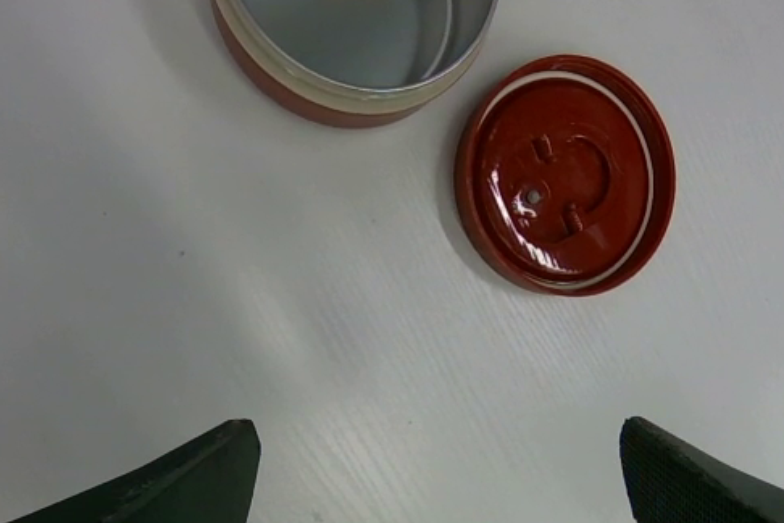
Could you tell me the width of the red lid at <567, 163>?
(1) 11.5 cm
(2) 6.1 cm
(1) 11.5 cm

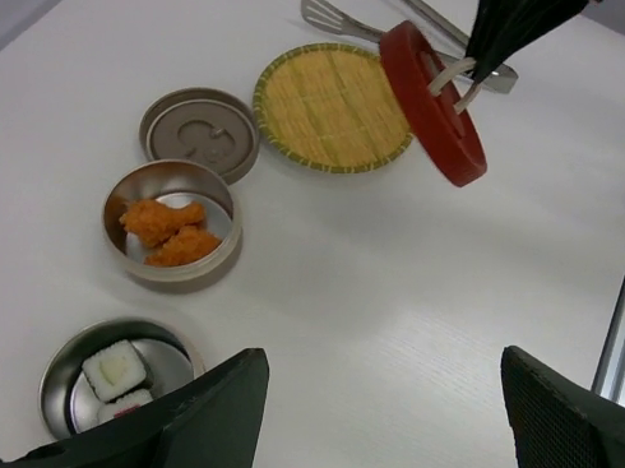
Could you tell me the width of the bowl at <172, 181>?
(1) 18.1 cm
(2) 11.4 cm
(2) 11.4 cm

